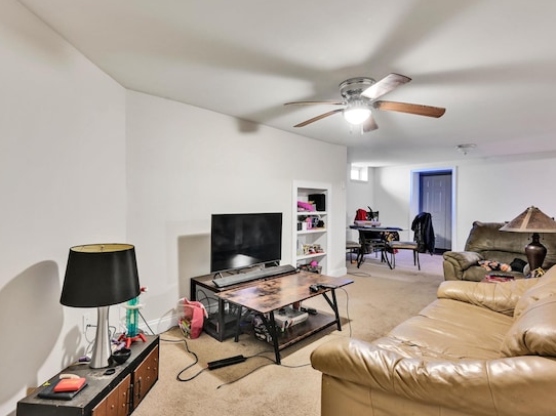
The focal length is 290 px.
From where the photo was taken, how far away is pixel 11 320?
4.58 ft

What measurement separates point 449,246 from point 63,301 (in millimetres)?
8178

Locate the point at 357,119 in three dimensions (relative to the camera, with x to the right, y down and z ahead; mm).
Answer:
(633, -717, 2370)

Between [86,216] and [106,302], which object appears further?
[86,216]

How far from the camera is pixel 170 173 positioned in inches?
114

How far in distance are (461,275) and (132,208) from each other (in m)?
3.95

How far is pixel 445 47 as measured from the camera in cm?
189

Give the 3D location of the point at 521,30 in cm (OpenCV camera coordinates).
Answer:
(138, -101, 171)

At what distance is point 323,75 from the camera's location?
2.30 meters

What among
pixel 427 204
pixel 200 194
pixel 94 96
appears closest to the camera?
pixel 94 96

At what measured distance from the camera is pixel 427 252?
7.40m

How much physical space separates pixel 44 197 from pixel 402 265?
20.1 feet

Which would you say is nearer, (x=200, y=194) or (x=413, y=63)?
(x=413, y=63)

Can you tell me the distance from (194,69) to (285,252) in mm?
2732

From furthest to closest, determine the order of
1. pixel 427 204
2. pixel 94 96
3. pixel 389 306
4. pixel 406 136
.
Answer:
1. pixel 427 204
2. pixel 406 136
3. pixel 389 306
4. pixel 94 96

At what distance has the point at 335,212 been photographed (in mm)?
5158

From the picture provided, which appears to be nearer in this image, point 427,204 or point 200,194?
point 200,194

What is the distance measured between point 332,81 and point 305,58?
0.46 meters

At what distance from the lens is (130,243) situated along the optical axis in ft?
8.45

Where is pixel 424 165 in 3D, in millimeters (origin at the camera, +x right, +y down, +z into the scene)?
(3659, -1082, 7521)

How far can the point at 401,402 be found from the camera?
4.00 ft

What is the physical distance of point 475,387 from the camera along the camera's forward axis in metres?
1.08

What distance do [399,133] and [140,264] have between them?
3777 mm
